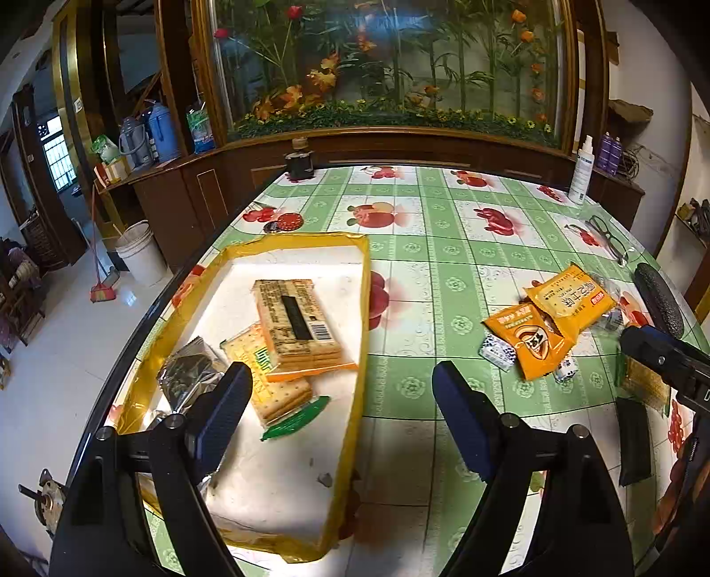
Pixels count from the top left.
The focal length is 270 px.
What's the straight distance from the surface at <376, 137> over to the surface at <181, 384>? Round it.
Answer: roughly 48 in
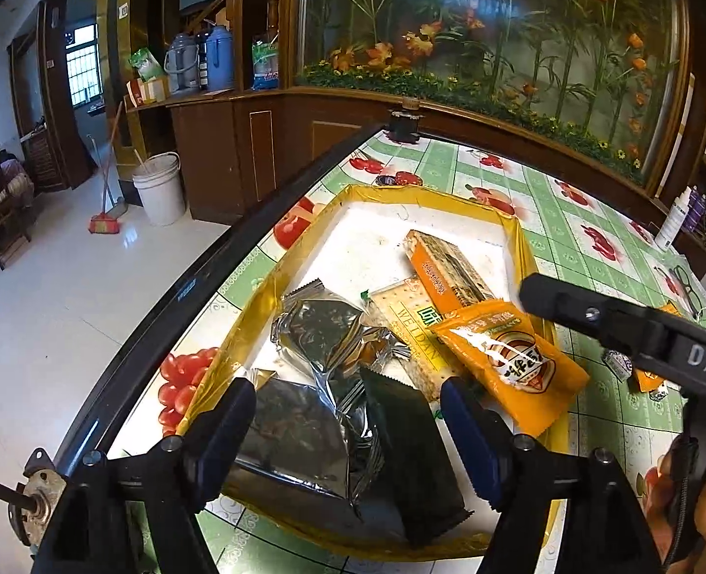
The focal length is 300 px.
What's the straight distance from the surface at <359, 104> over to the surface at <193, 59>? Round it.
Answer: roughly 35 in
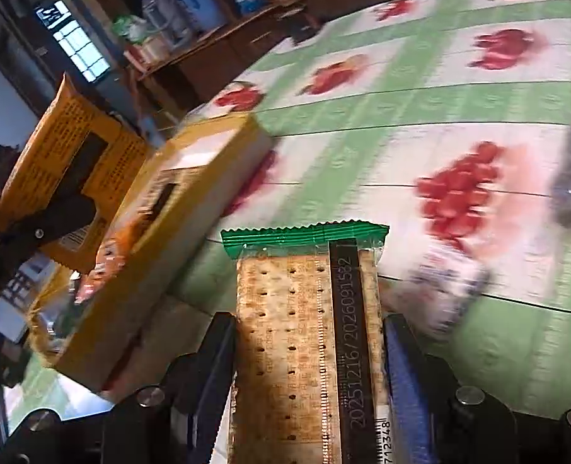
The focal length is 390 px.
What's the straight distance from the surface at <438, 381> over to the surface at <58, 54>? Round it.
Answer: roughly 165 in
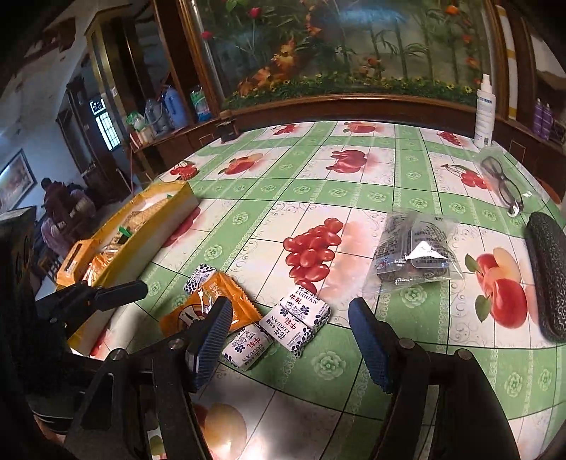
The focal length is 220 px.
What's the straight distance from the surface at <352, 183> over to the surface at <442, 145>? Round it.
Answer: roughly 10 in
